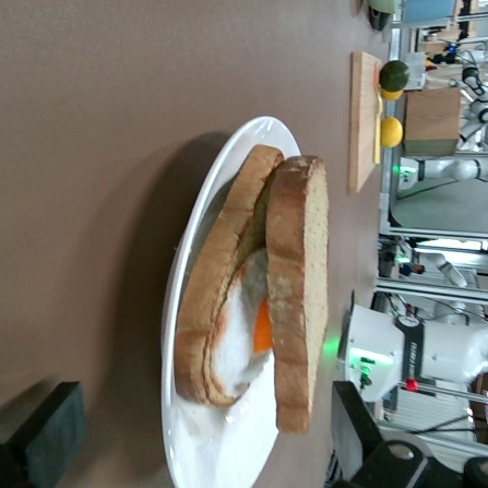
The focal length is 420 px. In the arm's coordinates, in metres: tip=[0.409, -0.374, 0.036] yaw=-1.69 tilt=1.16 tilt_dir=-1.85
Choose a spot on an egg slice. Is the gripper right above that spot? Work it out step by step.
Egg slice: at (242, 341)
Going straight down, the gripper lands at: (118, 367)
Error right in the image: about 0.060 m
Error up in the image: about -0.010 m (measured in the arm's xy plane; from this camera angle, the point appears above the landing spot)
Image right, in the arm's axes = (cos(yaw), sin(yaw)) = (cos(-1.69), sin(-1.69)) = (-0.119, -0.993)
Image up, in the arm's axes = (-sin(yaw), cos(yaw)) = (0.993, -0.119)
Move = error right * image right + error up * image up = 0.060 * (-0.119, -0.993) + (-0.010) * (0.993, -0.119) = (-0.017, -0.058) m
Target = tip + move = (0.409, -0.374) + (-0.017, -0.058) = (0.392, -0.432) m
Distance to move = sqrt((-0.017)^2 + (-0.058)^2) = 0.060 m
Lined up (within 0.02 m)? 0.060 >= 0.02, so no
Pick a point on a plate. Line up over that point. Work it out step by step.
Plate: at (217, 447)
Going straight down, the gripper lands at: (118, 367)
Error right in the image: about 0.049 m
Error up in the image: about -0.073 m
Image right, in the arm's axes = (cos(yaw), sin(yaw)) = (cos(-1.69), sin(-1.69)) = (-0.119, -0.993)
Image up, in the arm's axes = (-sin(yaw), cos(yaw)) = (0.993, -0.119)
Move = error right * image right + error up * image up = 0.049 * (-0.119, -0.993) + (-0.073) * (0.993, -0.119) = (-0.078, -0.040) m
Target = tip + move = (0.409, -0.374) + (-0.078, -0.040) = (0.331, -0.414) m
Distance to move = sqrt((-0.078)^2 + (-0.040)^2) = 0.088 m
Lined up before the move (within 0.02 m)? 0.088 >= 0.02, so no
